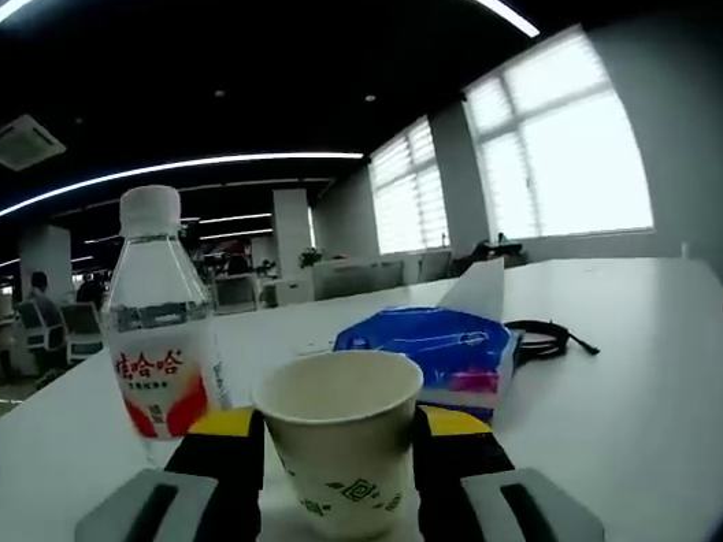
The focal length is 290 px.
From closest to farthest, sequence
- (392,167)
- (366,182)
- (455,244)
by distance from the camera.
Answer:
(455,244) < (392,167) < (366,182)

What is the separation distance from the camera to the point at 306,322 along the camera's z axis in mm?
691

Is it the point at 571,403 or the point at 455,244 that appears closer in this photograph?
the point at 571,403

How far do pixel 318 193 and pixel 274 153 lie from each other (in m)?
2.176

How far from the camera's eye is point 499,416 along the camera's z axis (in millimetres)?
197

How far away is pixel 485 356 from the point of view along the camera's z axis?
0.642ft

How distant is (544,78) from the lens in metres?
1.910

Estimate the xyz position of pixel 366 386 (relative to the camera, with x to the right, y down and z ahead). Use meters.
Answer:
(0.003, 0.054, 0.127)

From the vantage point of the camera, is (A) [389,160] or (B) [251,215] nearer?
(A) [389,160]

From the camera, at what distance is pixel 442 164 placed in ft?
11.199

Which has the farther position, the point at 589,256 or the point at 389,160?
the point at 389,160

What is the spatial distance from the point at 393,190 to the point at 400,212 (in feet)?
1.336

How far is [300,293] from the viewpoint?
110.18 inches

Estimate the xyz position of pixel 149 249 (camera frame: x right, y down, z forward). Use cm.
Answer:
(-9.3, -1.0, 10.3)

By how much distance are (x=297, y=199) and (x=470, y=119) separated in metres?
3.611

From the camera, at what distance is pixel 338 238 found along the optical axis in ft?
18.951

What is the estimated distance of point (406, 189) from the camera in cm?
421.4

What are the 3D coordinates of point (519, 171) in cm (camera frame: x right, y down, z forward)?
(159.5, -99.1, 248.1)

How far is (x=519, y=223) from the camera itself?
2578 mm

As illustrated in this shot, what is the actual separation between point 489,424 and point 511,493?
0.168 meters

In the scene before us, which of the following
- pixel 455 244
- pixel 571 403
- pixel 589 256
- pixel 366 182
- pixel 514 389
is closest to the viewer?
pixel 571 403

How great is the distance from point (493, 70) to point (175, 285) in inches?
141.72

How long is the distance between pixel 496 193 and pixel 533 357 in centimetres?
294.9
